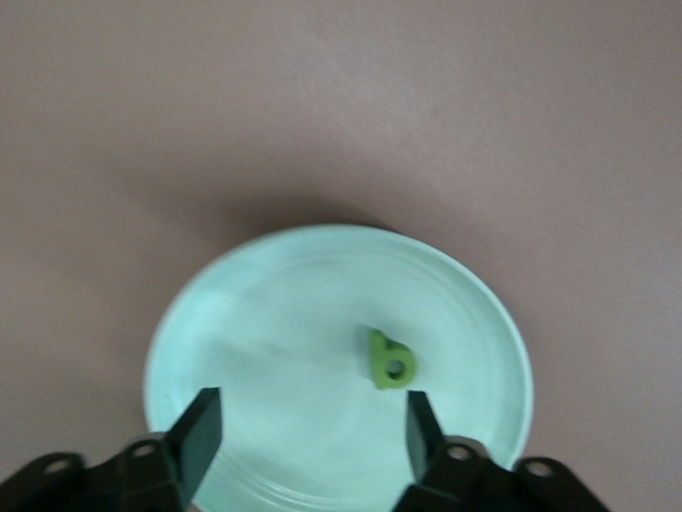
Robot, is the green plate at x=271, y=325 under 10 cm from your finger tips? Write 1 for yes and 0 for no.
1
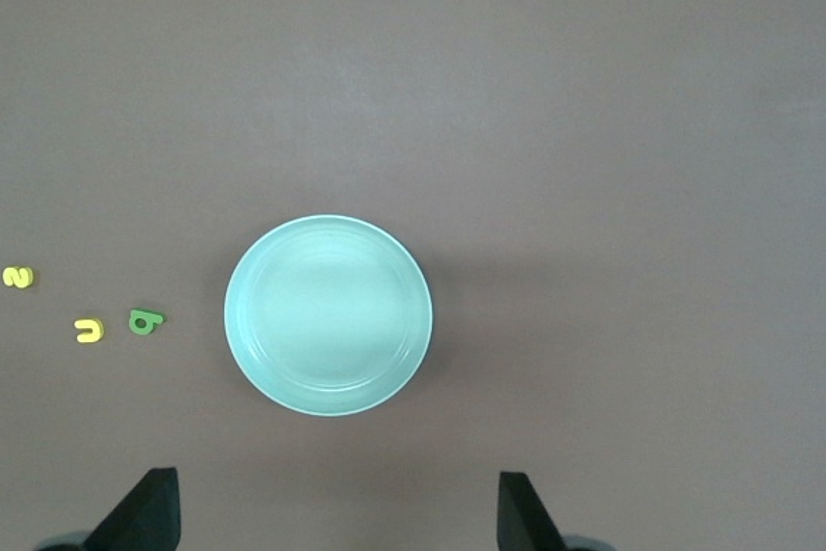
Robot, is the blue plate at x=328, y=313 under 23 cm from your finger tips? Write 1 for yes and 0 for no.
0
